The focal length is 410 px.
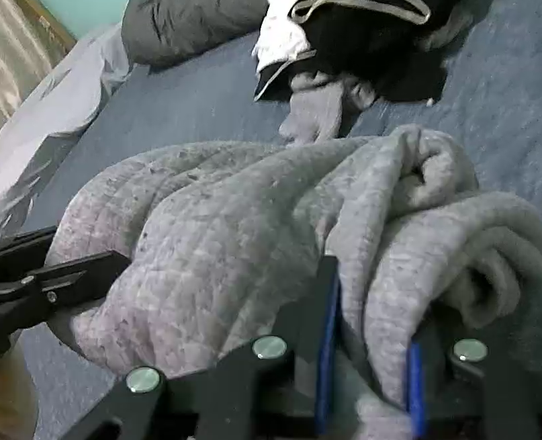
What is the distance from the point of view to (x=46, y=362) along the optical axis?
0.67m

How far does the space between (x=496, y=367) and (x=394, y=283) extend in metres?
0.03

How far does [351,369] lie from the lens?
0.09 m

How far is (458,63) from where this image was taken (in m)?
0.51

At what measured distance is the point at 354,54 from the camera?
0.52 meters

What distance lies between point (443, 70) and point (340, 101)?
6.05 inches

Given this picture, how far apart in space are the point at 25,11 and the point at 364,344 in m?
2.41

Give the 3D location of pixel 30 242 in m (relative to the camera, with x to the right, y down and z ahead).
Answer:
(-0.134, 0.016, 0.200)

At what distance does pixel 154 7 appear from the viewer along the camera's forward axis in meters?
1.11

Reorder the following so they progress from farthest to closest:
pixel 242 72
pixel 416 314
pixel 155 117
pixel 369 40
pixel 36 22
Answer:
1. pixel 36 22
2. pixel 155 117
3. pixel 242 72
4. pixel 369 40
5. pixel 416 314

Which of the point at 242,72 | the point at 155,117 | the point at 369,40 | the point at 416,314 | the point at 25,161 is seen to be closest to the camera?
the point at 416,314

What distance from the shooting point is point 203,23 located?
3.340ft

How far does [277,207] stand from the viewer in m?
0.13

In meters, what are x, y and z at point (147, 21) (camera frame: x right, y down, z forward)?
(-0.403, -0.574, 1.112)

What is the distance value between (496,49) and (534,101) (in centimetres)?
13.4

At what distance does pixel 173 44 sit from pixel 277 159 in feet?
3.65

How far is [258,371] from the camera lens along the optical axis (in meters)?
0.08

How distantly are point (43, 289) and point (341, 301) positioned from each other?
11.9 centimetres

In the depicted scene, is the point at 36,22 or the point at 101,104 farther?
the point at 36,22

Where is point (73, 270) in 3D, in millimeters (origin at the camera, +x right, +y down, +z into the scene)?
(-84, 23, 160)

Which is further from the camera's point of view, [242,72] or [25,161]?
[25,161]

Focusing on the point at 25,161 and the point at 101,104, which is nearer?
the point at 25,161

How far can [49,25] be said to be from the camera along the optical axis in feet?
6.01
